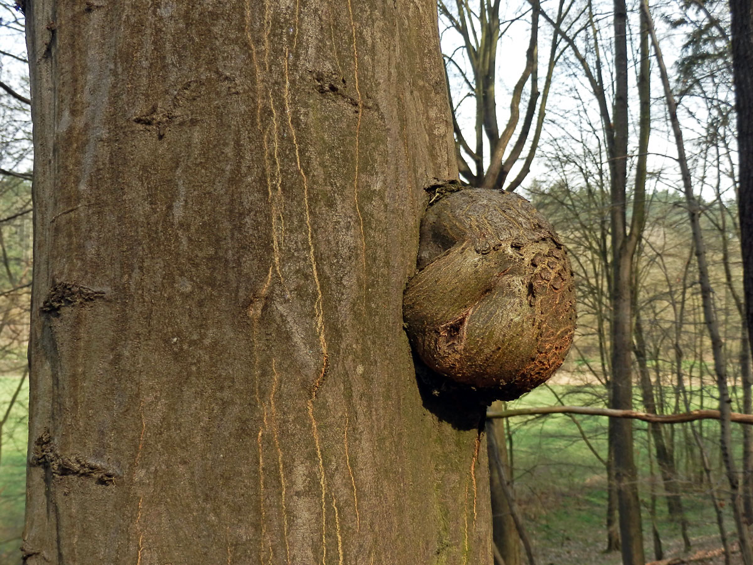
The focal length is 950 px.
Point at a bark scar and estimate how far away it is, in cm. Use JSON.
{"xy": [68, 462], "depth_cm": 86.7}
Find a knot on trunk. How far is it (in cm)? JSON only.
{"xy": [490, 293], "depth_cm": 96.0}
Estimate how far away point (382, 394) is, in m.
0.908
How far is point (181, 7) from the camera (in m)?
0.895
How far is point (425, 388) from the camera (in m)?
0.963
